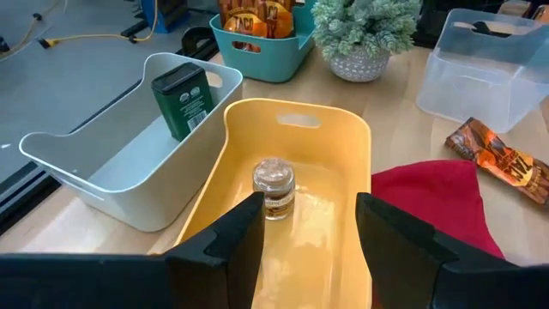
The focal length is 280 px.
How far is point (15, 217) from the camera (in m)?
0.288
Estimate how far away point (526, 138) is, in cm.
35.9
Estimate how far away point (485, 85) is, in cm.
33.1
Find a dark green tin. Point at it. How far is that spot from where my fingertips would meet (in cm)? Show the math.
Where the fingertips would meet: at (302, 206), depth ≈ 11.0 cm
Dark green tin: at (182, 102), depth ≈ 31.7 cm
Forward = object depth − fingertip depth = 31.7 − 11.0 = 20.7 cm
Right of the fingertips ≈ -11.9 cm
Down from the fingertips ≈ -8.2 cm
Straight-line distance = √(forward² + right² + down²) = √(20.7² + (-11.9)² + (-8.2)²) = 25.2 cm
